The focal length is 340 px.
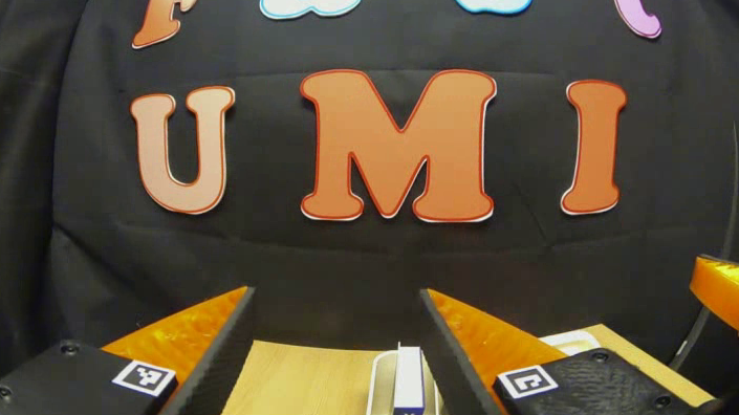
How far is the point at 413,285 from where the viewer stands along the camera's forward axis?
0.661 metres

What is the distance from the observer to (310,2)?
57.5 centimetres

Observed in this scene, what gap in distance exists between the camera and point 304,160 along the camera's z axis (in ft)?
2.052

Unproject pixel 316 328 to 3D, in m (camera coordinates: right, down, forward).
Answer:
(-0.114, 0.320, 0.722)

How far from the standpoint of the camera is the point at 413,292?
66.2 cm

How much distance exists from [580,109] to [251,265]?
0.767m

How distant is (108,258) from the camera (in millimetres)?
744

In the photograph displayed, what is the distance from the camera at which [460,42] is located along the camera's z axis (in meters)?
0.549

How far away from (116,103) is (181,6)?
34.2cm

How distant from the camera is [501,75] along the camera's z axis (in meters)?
0.544

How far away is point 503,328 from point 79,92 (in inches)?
44.88

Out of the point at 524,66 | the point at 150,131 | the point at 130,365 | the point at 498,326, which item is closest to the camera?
the point at 130,365

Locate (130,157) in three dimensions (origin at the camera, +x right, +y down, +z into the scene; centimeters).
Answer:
(-60.5, -12.4, 68.8)

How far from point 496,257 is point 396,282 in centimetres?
20.4

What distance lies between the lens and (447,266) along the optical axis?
643 mm

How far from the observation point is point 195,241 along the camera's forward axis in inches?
27.80

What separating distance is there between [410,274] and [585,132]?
46.2cm

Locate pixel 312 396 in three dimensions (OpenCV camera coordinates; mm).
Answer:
(-96, 428, 557)

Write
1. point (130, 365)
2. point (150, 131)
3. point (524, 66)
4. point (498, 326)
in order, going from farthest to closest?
1. point (150, 131)
2. point (524, 66)
3. point (498, 326)
4. point (130, 365)

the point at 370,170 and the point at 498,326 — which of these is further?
the point at 370,170

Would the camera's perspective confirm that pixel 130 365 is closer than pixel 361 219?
Yes

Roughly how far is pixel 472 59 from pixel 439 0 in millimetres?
163
